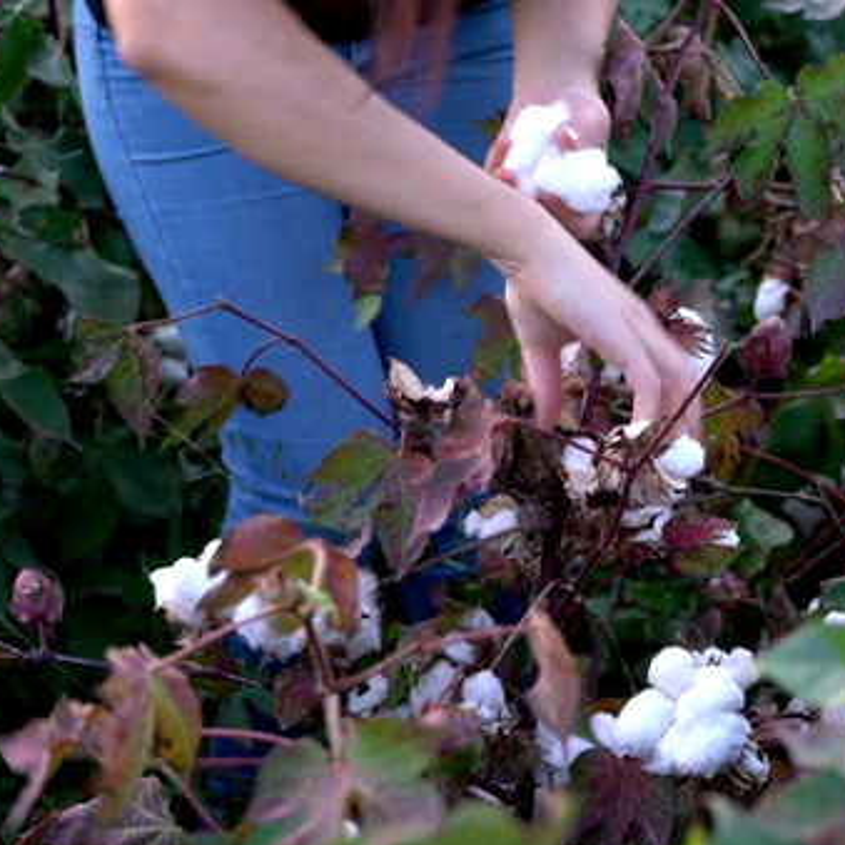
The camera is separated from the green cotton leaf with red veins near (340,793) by 1.64 meters.
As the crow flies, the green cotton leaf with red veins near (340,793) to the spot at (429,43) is 0.79 meters.
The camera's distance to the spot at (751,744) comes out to 2.06 meters.
